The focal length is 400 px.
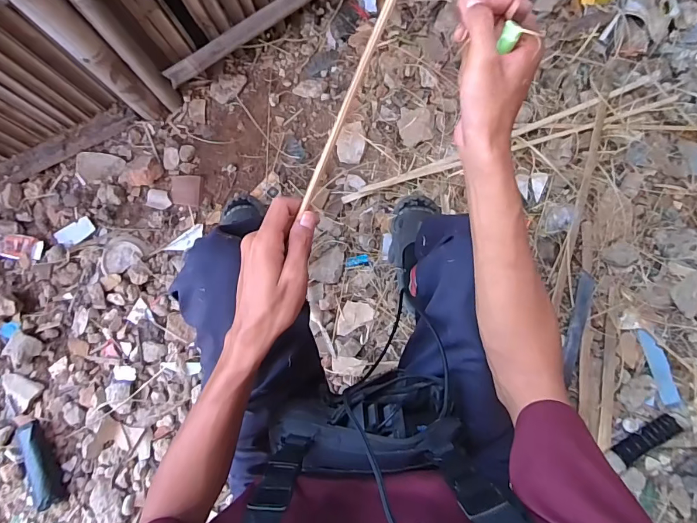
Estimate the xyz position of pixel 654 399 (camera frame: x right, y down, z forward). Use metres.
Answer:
(0.748, 0.337, 0.962)

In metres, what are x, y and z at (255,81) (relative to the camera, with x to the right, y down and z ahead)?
(-0.269, -0.527, 1.181)

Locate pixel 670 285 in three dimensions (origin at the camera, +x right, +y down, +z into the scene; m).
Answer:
(0.813, 0.061, 0.991)

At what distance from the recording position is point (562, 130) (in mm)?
1037

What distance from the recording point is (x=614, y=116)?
3.377 ft

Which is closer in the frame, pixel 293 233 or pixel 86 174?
pixel 293 233

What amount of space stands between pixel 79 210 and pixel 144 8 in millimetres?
578

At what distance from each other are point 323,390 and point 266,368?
8.0 centimetres

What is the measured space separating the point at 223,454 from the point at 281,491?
0.333ft

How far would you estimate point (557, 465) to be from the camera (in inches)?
13.48

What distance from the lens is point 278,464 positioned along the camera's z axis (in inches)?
16.37

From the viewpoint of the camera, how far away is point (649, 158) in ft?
3.400

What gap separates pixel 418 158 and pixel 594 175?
1.502 ft

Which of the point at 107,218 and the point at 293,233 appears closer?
the point at 293,233

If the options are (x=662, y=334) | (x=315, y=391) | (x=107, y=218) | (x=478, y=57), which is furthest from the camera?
(x=107, y=218)

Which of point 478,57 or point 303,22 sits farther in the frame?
point 303,22

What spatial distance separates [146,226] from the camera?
1133 mm

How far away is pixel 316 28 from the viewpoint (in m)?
1.171

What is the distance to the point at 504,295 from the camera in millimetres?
417

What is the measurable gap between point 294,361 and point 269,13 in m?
0.991

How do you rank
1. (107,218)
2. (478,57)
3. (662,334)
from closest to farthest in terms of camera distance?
1. (478,57)
2. (662,334)
3. (107,218)

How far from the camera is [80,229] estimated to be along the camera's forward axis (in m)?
1.158

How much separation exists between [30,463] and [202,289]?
0.975 meters
